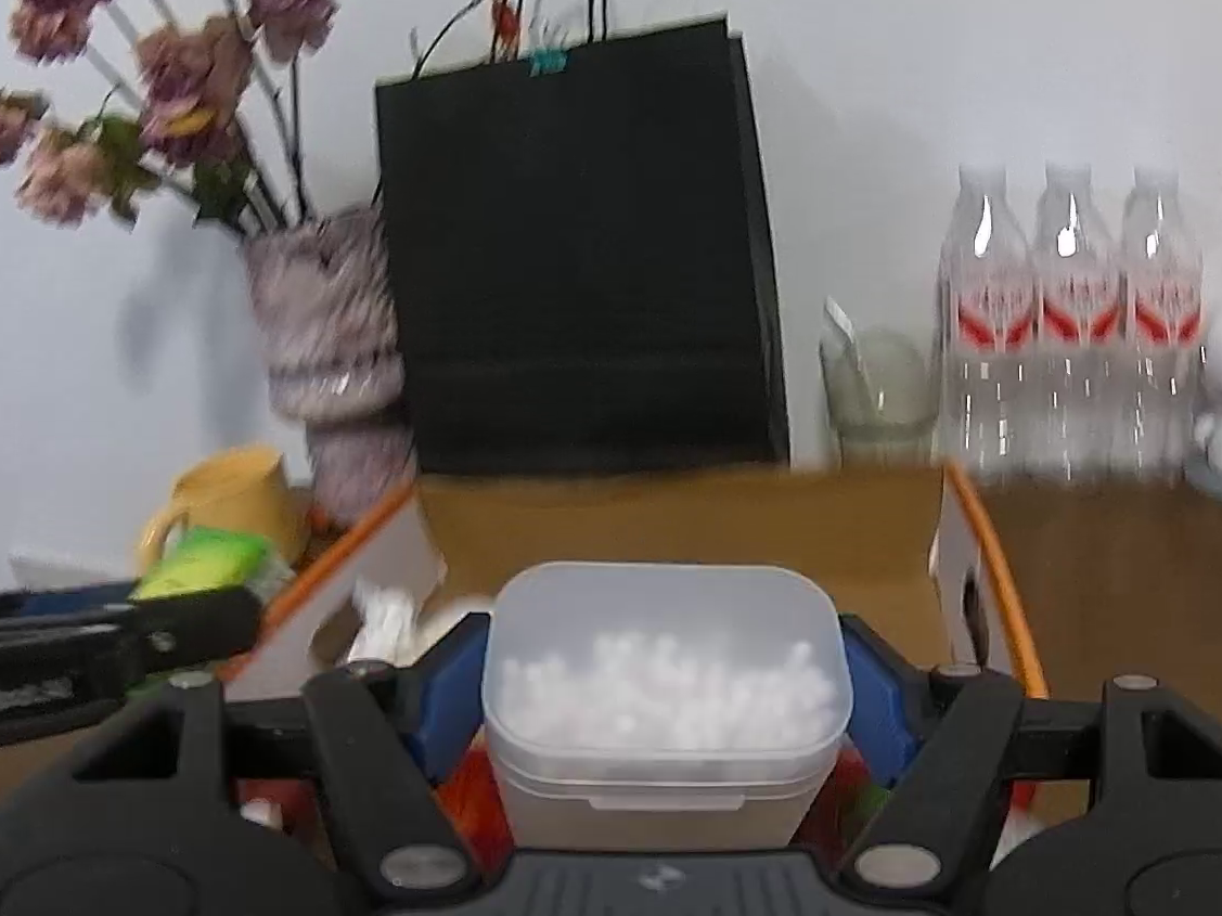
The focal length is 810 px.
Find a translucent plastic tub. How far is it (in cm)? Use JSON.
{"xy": [702, 785], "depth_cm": 10.7}
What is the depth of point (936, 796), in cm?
6.7
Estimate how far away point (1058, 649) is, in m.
0.367
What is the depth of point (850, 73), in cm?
50.8
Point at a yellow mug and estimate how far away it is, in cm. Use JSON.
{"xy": [238, 491], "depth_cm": 51.3}
